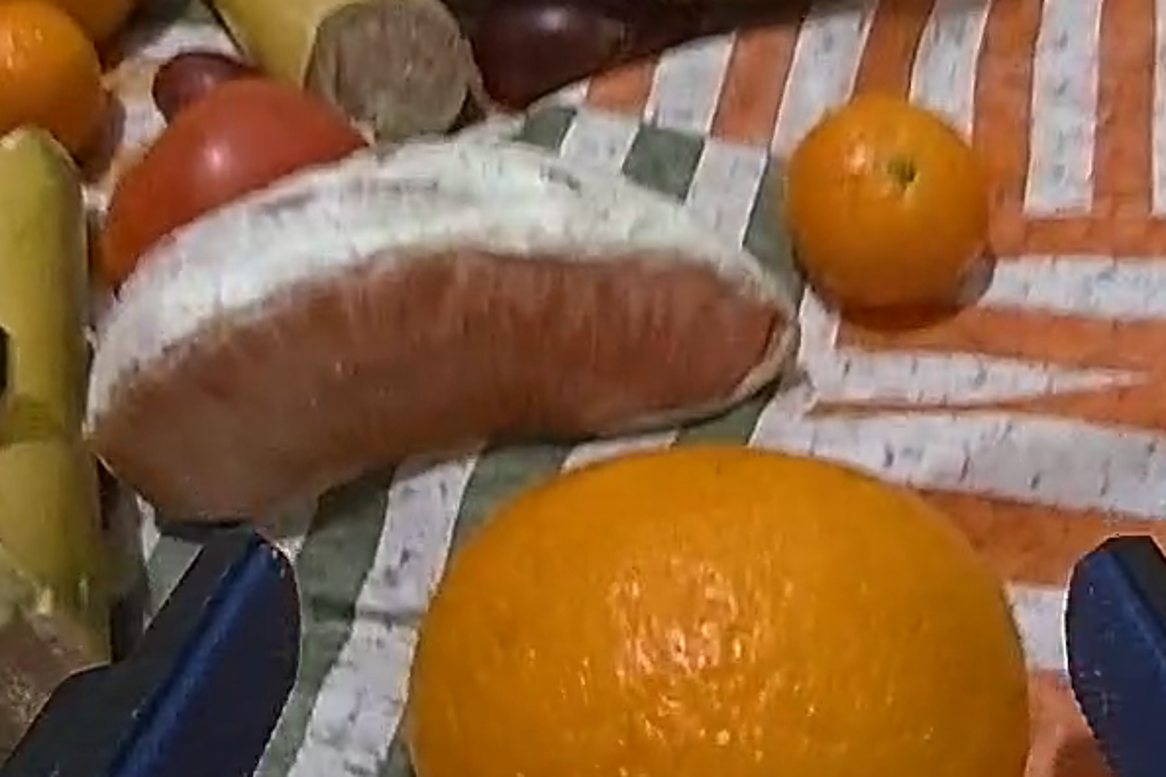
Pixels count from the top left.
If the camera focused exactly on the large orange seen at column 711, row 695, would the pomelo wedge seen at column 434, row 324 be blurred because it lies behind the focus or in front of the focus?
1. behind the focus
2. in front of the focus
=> 1
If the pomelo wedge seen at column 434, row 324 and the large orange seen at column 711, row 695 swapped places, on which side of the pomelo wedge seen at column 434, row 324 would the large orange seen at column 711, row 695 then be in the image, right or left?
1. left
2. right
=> 1
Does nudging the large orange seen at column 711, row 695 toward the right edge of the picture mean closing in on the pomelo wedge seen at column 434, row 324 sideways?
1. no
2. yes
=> 1
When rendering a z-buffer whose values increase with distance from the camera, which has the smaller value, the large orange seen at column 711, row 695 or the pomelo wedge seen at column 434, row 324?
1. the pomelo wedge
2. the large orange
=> 2
